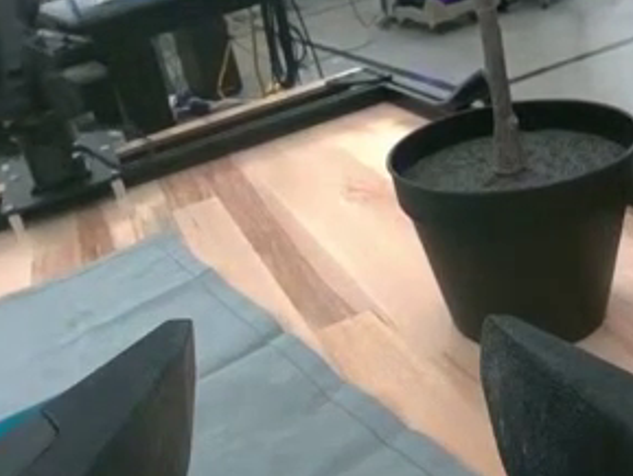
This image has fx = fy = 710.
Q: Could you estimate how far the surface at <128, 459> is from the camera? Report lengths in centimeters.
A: 7.2 cm
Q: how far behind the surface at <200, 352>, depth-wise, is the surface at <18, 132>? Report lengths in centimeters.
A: 26.5 cm
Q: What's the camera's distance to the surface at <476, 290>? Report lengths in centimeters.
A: 36.4 cm
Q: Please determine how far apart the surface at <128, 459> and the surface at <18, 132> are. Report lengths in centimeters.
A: 69.6 cm
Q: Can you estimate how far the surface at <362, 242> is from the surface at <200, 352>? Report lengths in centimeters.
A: 15.0 cm
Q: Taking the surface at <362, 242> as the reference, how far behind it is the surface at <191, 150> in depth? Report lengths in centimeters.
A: 24.3 cm
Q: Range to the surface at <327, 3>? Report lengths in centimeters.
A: 547.9 cm
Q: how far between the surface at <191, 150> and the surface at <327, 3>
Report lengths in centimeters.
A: 502.8 cm
